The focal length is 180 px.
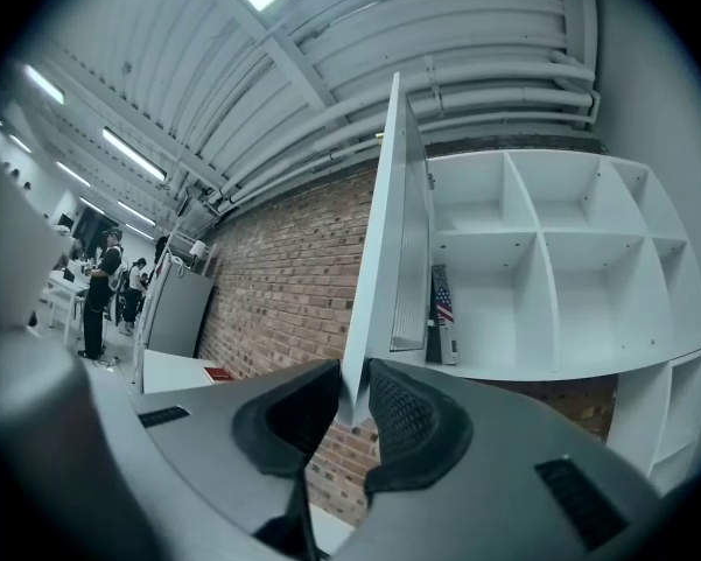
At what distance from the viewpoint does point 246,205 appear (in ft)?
7.15

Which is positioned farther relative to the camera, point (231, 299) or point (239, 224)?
point (239, 224)

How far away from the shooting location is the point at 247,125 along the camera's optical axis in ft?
4.15

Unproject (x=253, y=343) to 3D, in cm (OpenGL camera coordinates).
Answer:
(-64.8, -42.4, -107.7)

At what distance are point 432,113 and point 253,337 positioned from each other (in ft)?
5.96

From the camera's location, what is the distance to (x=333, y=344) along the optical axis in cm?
79.1

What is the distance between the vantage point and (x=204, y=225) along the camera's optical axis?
280.2cm

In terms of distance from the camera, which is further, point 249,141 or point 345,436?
point 249,141

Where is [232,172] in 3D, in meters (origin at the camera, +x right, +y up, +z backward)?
(-1.621, 1.452, -1.919)

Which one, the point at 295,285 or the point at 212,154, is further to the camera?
the point at 212,154

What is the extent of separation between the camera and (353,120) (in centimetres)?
103.3

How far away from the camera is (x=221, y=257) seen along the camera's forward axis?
6.522 feet

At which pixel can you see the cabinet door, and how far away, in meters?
[386,210], 0.129 meters

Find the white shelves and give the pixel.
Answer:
(535,257)

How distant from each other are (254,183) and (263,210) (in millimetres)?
307

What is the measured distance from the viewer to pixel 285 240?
1287mm

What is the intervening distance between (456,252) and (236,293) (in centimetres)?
164.7

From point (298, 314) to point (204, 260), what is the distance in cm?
198.2

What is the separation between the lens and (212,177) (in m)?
1.89
